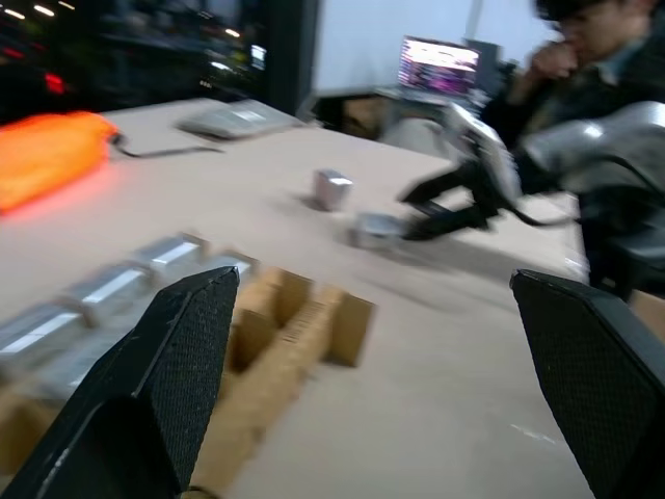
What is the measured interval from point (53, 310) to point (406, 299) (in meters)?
0.252

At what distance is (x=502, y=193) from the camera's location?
1.216 ft

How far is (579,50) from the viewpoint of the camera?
0.914 metres

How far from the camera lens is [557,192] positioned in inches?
14.78

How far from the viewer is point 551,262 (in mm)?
447

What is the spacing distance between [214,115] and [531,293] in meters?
0.714

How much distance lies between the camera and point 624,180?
1.166 feet

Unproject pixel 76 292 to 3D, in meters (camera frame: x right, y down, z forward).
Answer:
(-0.142, 0.023, 0.225)

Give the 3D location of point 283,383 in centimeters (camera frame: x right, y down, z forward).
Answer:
(-2.6, 7.0, 22.0)

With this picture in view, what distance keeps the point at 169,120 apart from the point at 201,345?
0.772 metres

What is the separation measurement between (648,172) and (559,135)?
0.077 m

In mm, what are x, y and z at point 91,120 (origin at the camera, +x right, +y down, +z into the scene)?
(-289, -159, 489)

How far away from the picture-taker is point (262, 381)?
20.4cm

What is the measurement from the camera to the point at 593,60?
91.0cm

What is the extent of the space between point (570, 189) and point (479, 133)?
4.06 inches

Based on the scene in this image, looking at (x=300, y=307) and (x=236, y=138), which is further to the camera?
(x=236, y=138)

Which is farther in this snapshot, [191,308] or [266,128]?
[266,128]

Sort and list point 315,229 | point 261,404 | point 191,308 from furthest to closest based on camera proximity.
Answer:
point 315,229 > point 261,404 > point 191,308

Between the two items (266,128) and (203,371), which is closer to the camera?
(203,371)

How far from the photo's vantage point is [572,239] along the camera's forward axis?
0.508 m

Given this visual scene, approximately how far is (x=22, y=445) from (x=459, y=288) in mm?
326

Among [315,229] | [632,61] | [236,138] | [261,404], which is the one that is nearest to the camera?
[261,404]

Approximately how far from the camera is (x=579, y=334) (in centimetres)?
7.6
